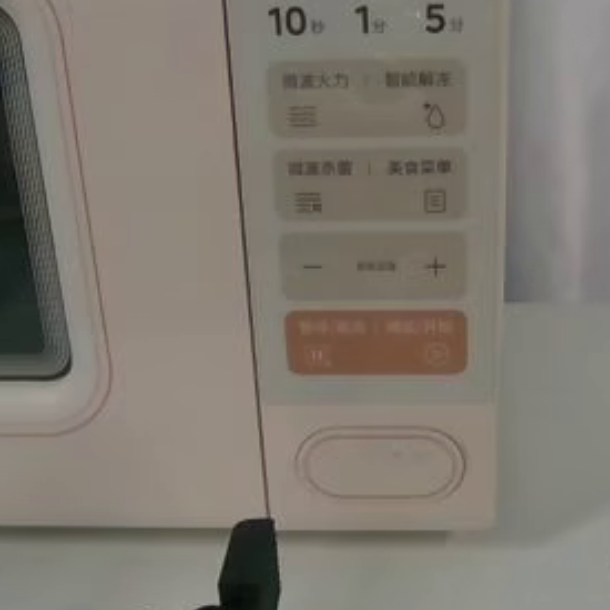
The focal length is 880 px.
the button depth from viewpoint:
29.7 centimetres
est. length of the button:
5.7 centimetres
